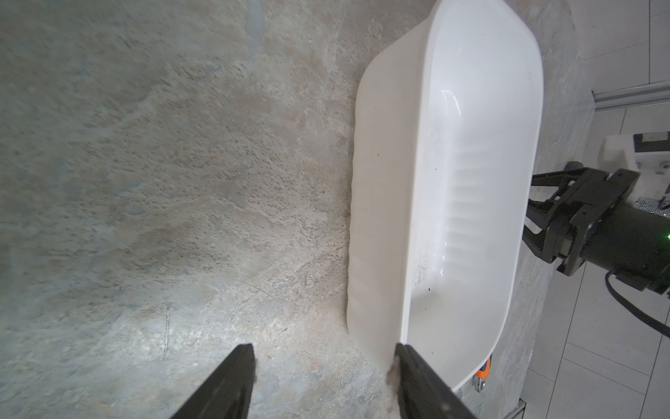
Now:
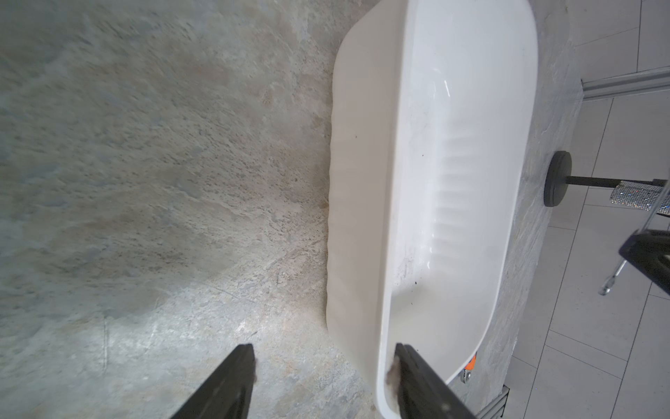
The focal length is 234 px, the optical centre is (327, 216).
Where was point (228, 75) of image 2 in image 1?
[271, 104]
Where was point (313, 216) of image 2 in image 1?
[337, 224]
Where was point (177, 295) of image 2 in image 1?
[223, 292]
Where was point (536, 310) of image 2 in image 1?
[552, 321]
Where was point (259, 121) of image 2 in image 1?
[294, 141]
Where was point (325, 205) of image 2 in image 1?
[347, 214]
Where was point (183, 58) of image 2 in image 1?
[236, 92]
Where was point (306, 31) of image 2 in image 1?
[335, 64]
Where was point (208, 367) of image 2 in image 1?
hidden
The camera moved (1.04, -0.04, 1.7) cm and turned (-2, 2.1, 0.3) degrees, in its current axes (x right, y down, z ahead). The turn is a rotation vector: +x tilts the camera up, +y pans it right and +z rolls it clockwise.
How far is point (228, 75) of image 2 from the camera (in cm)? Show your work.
Match in image 1: (271, 104)
Lens distortion: small, but non-square pixels can throw off triangulation
Depth by eye ~ 11.1 cm
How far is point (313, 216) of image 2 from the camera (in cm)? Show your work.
Match in image 1: (337, 224)
Lens distortion: small
Corrected for the turn = (337, 224) rotated by (2, -2.1, -0.3) degrees = (328, 216)
Parallax in x = 328 - 313 = 15 px
Pixels from centre = 328 - 327 = 1 px
Depth = (focal length * move right - pixels from centre * move ahead) / parallax = (234 * 1.04 - 1 * 1.7) / 15 = (243.36 - 1.7) / 15 = 241.66 / 15 = 16.1 cm
